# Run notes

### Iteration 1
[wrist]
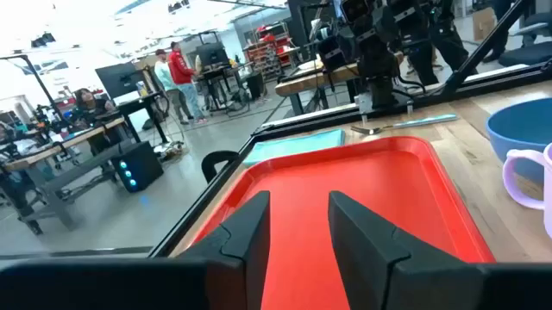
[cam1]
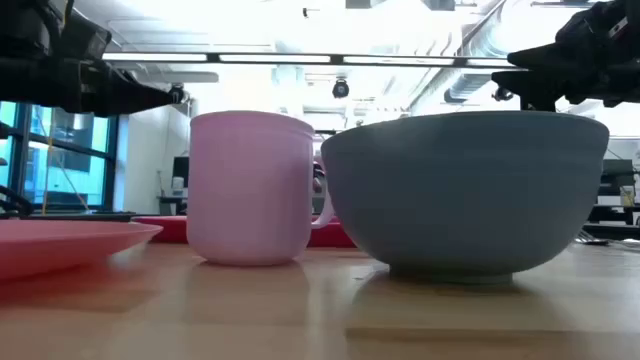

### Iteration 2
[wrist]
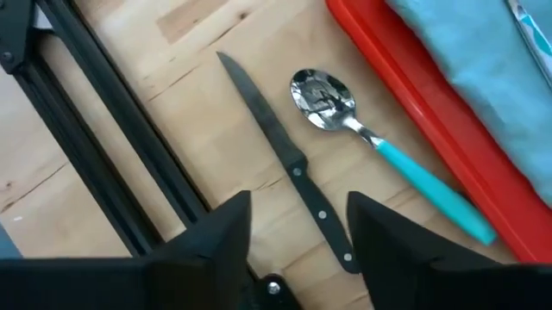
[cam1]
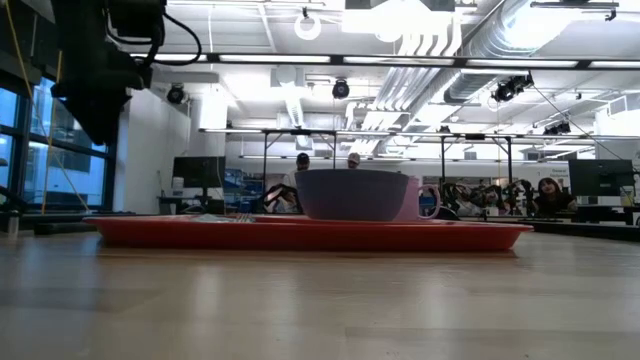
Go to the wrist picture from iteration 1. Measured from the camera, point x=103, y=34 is five hundred nine centimetres away.
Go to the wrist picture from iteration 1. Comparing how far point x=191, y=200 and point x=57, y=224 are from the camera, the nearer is point x=191, y=200.

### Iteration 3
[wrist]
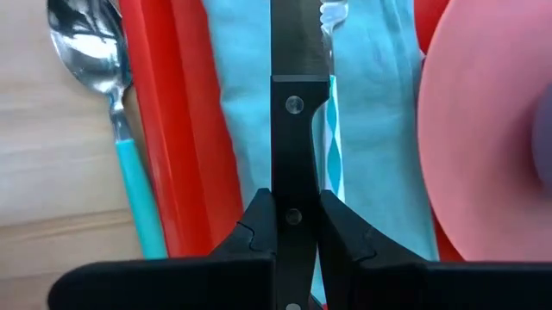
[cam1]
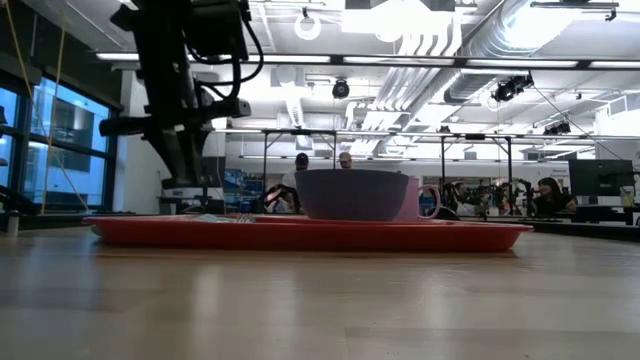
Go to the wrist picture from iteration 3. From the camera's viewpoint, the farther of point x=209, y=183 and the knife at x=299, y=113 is point x=209, y=183.
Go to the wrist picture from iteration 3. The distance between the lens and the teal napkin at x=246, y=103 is sixteen centimetres.
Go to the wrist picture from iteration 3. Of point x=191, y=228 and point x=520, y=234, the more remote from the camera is point x=520, y=234.
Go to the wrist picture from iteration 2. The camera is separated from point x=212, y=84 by twenty-four centimetres.
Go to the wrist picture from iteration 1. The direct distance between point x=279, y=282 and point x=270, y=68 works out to six hundred one centimetres.
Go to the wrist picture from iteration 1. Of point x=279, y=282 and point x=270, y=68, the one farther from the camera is point x=270, y=68.
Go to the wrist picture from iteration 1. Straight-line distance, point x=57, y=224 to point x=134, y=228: one hundred thirty-nine centimetres.
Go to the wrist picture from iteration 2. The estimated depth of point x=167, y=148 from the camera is twenty-four centimetres.
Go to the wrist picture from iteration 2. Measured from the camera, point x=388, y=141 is twenty-two centimetres away.
